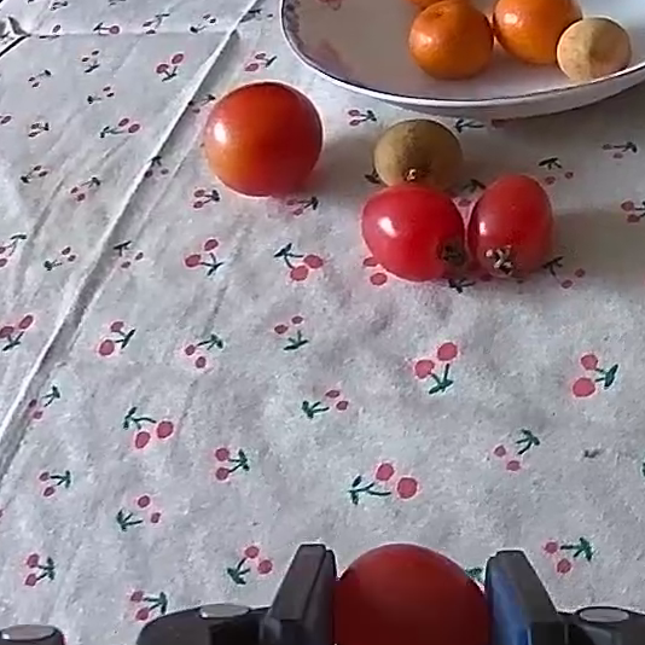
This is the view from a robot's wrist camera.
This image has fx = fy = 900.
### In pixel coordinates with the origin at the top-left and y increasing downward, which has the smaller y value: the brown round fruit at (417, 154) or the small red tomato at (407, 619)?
the brown round fruit

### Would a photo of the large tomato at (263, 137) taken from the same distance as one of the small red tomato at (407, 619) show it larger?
yes

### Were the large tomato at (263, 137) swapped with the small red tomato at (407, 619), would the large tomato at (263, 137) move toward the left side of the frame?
no

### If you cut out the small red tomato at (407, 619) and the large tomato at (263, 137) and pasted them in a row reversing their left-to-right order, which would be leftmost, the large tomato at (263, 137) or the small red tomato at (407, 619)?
the small red tomato

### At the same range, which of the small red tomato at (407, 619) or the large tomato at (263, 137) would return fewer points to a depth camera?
the small red tomato

